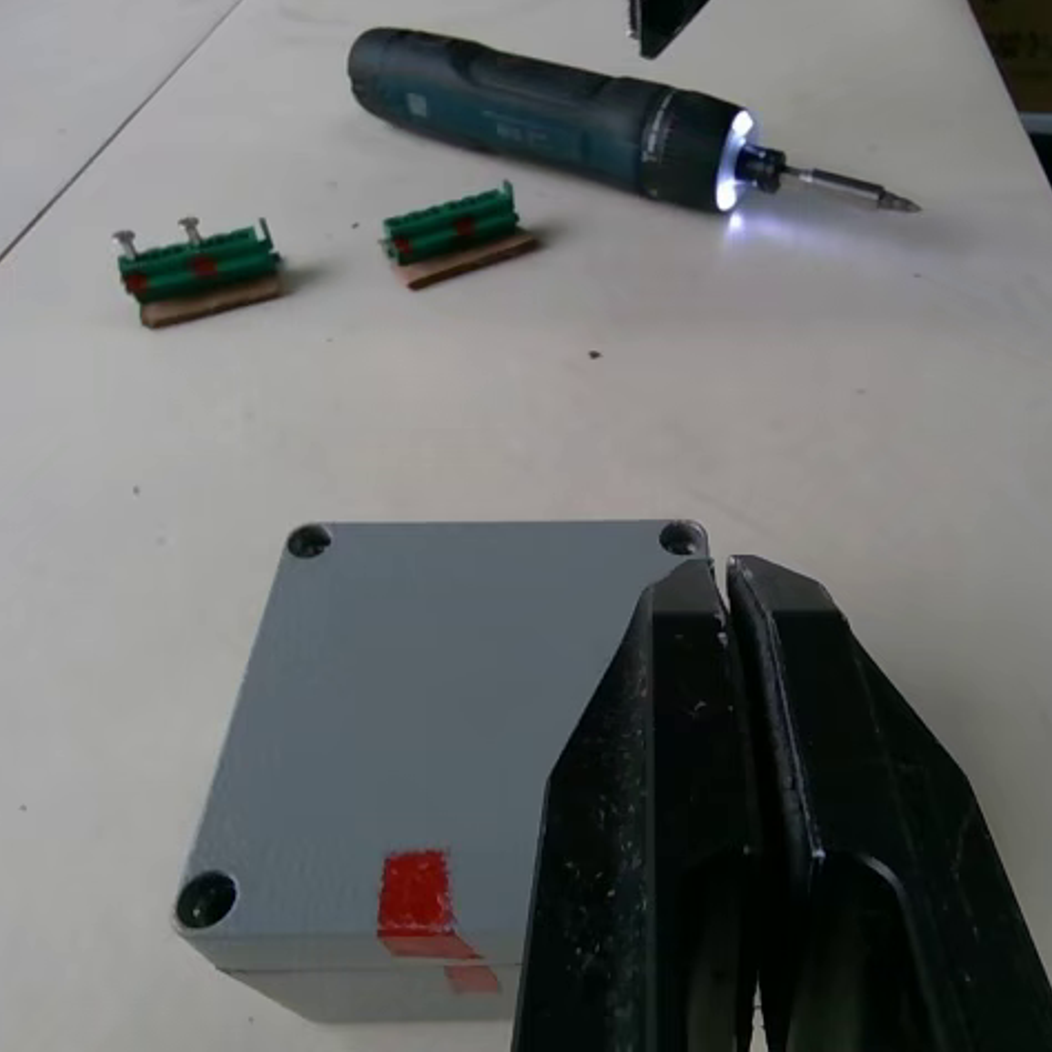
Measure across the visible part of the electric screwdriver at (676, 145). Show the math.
Real span ~ 22.3 cm
Edge pixels: (348, 70), (904, 198)
Apparent span = sqrt((904 - 348)**2 + (198 - 70)**2) = 571 px
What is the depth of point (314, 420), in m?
0.256
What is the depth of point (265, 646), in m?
0.143
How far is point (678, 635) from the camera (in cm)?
7.5
